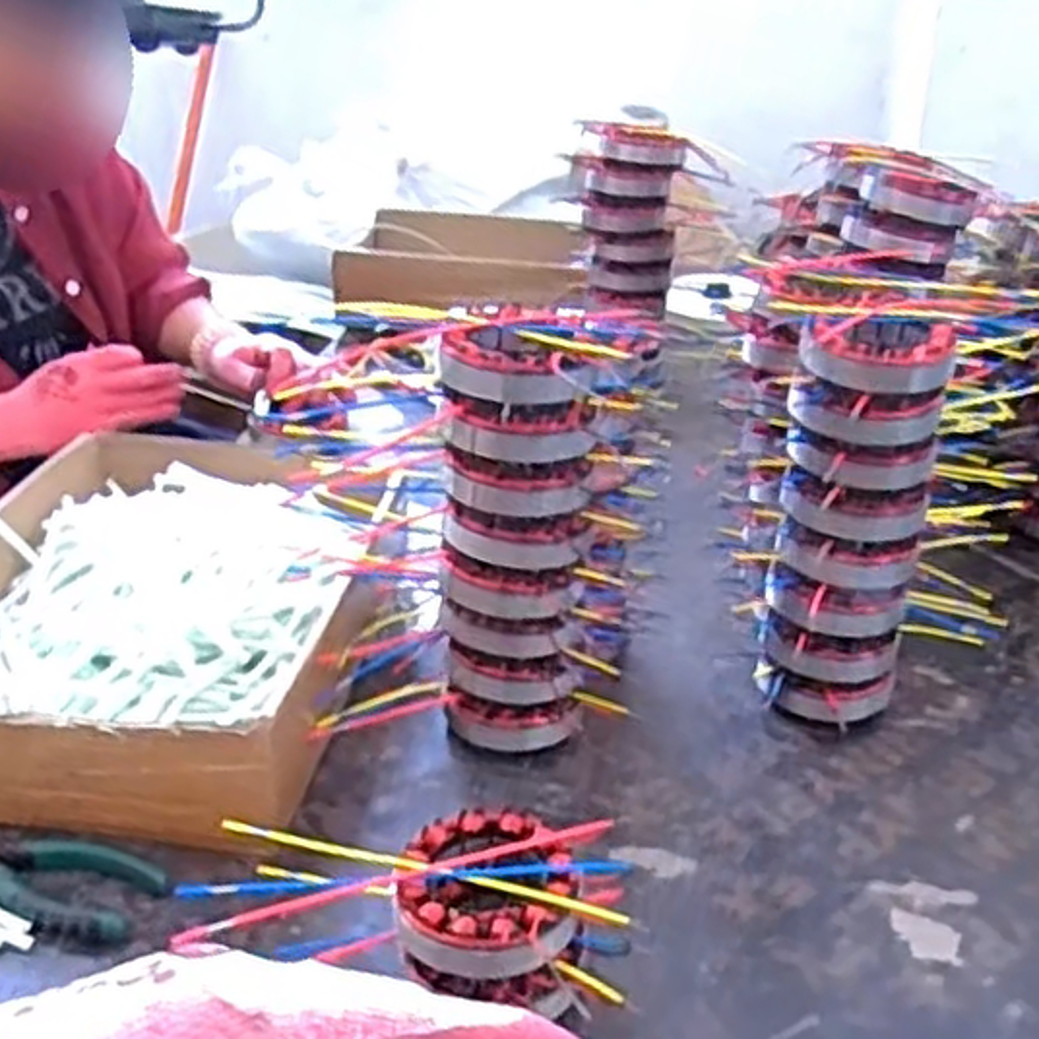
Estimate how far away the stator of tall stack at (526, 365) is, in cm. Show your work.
Opposite edges: (438, 351), (594, 381)
True size ≈ 8.6 cm
Apparent size = √((594 - 438)² + (381 - 351)²) = 159 px
Focal length ≈ 1220 px
Distance = focal length × true size / apparent size = 1220 × 8.6 / 159 = 66.0 cm
